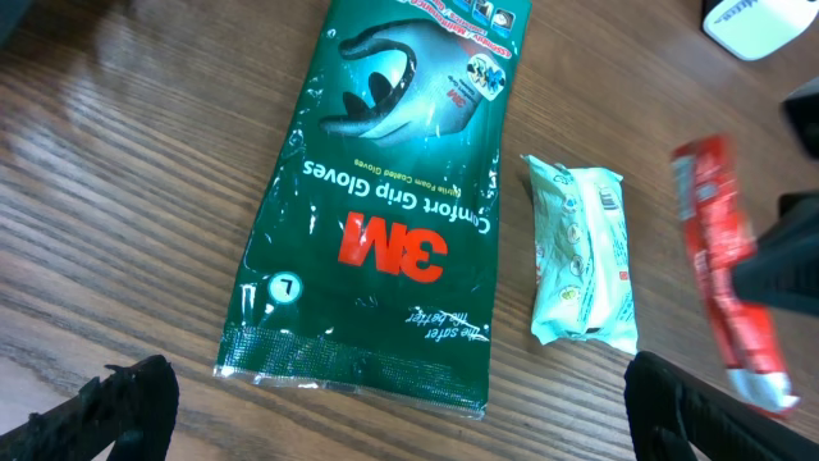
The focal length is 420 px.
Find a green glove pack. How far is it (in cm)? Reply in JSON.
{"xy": [360, 314], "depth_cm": 21.2}
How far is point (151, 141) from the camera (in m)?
0.207
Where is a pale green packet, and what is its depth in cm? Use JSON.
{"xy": [584, 302], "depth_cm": 24.3}
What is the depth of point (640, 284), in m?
0.310
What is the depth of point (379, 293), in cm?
21.7
